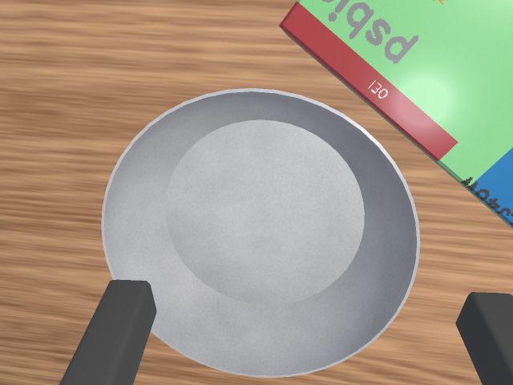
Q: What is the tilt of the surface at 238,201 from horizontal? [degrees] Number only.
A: 0
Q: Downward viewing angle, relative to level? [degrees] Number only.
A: 69
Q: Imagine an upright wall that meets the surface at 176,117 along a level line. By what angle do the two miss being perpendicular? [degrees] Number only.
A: 72
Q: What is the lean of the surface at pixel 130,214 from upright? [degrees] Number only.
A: 25
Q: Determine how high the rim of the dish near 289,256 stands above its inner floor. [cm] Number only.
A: 3.0
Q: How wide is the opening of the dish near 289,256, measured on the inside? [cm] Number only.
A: 11.6
